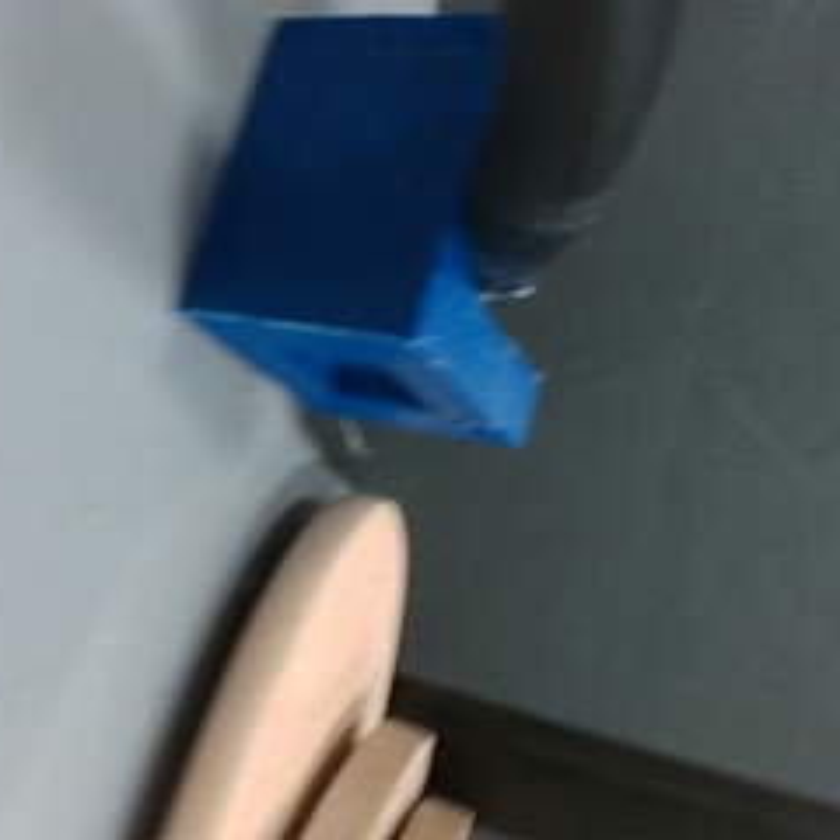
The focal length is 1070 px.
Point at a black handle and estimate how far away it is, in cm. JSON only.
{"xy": [572, 124], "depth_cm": 10.0}
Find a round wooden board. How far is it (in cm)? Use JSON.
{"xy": [309, 684], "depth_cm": 20.1}
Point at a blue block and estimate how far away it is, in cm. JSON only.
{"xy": [362, 229], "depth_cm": 14.3}
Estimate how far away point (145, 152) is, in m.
0.136
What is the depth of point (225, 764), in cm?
17.6
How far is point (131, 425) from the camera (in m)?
0.149
